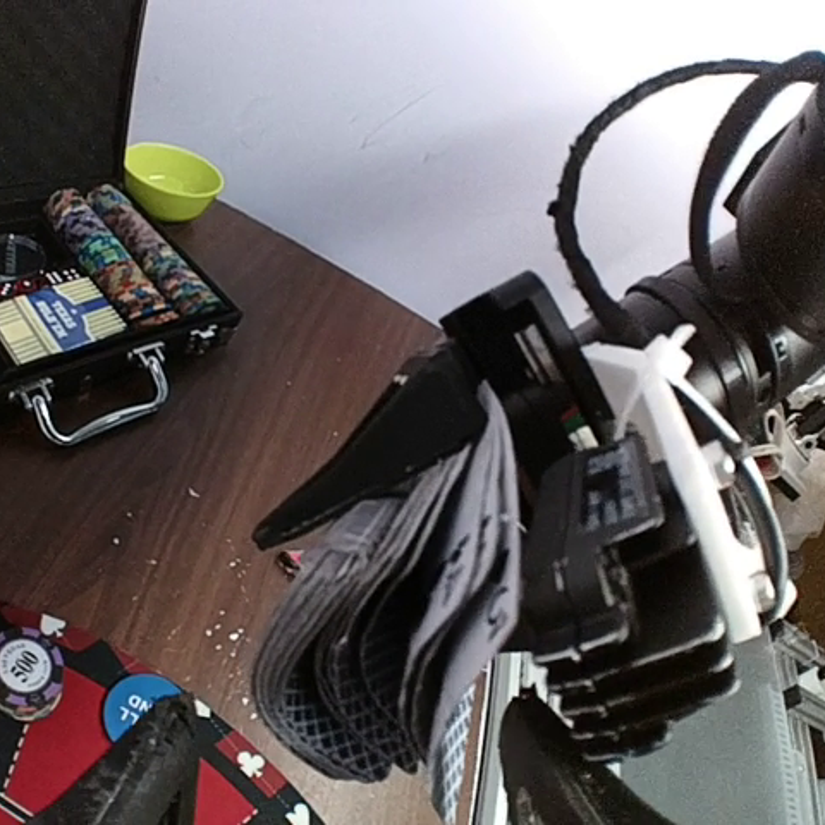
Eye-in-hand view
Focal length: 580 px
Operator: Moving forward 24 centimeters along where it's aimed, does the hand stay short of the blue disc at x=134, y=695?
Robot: no
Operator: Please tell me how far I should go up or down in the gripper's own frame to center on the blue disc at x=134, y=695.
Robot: down 15.3 centimeters
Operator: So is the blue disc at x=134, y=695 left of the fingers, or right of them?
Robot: left
